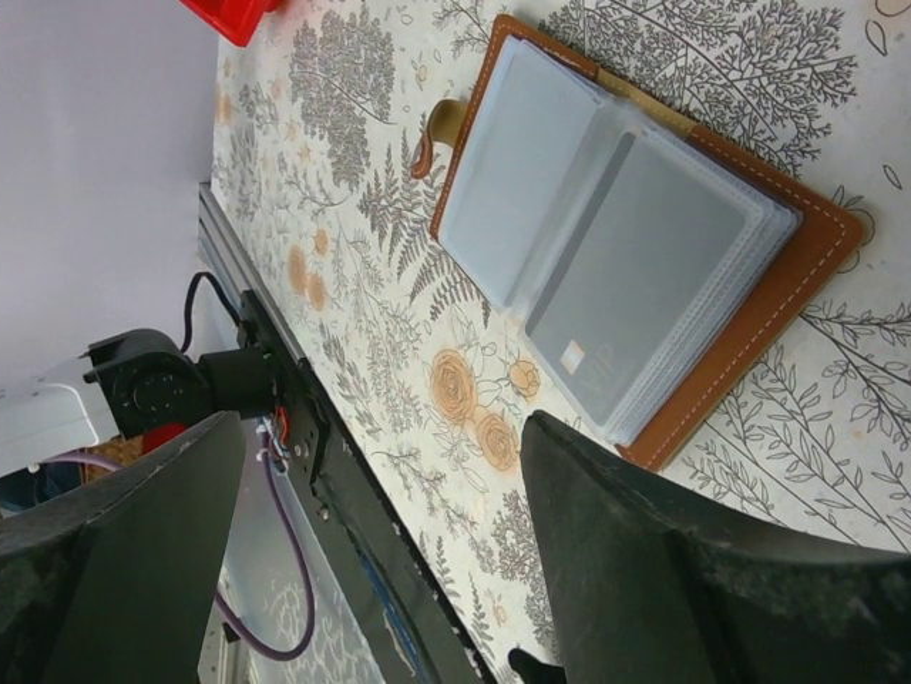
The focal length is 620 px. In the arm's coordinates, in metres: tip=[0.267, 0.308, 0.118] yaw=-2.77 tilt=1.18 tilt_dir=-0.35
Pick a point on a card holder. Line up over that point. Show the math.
Card holder: pixel (827, 231)
Where the gripper would land: (653, 372)
Gap right in the image ≈ 0.040 m
Gap up in the image ≈ 0.045 m
Image right, in the arm's axes = (cos(yaw), sin(yaw)) = (cos(-2.77), sin(-2.77)) = (-0.932, -0.363)
Image up, in the arm's axes = (-sin(yaw), cos(yaw)) = (0.363, -0.932)
Move = gap right × image right + gap up × image up = 0.040 × (-0.932, -0.363) + 0.045 × (0.363, -0.932) = (-0.021, -0.056) m
Goal = tip + move = (0.267, 0.308) + (-0.021, -0.056) = (0.246, 0.252) m
Distance to move = √((-0.021)² + (-0.056)²) = 0.060 m
Lined up before the move (within 0.02 m)? 0.060 ≥ 0.02, so no
